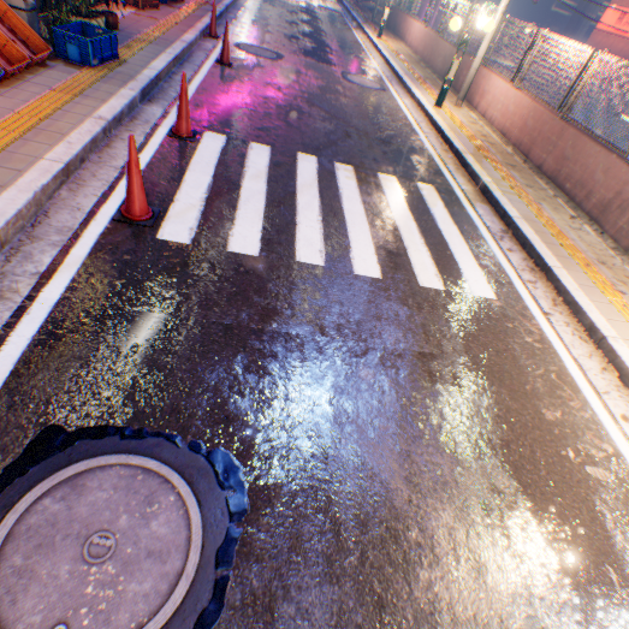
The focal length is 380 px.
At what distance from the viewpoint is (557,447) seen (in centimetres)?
332

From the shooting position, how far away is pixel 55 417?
2.48m

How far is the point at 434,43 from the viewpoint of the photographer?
15933 millimetres

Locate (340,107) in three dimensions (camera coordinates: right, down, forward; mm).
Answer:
(639, -4963, 9409)

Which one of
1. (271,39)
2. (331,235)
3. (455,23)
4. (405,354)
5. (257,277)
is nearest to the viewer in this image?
(405,354)

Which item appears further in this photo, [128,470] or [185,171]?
[185,171]

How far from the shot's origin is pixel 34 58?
5.67 m

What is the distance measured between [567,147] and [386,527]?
8.84 metres

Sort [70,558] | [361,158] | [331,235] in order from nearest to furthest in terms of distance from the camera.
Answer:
[70,558]
[331,235]
[361,158]

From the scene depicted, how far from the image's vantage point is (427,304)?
14.4ft

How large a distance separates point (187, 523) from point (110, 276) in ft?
7.57

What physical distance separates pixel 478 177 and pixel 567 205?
185 centimetres

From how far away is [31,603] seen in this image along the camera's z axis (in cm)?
182

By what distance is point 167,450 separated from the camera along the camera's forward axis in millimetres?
2496

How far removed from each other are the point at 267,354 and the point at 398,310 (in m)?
1.63

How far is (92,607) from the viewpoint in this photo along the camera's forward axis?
1.85 metres

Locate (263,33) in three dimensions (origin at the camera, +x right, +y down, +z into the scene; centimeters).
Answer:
(-176, -982, 1379)

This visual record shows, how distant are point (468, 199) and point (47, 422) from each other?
7081mm

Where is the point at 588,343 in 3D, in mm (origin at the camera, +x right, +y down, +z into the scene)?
(3313, 353, 4603)

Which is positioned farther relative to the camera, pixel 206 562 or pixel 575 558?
pixel 575 558

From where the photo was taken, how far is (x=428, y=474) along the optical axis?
282cm

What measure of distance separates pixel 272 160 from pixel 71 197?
120 inches

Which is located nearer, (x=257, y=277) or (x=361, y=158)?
(x=257, y=277)
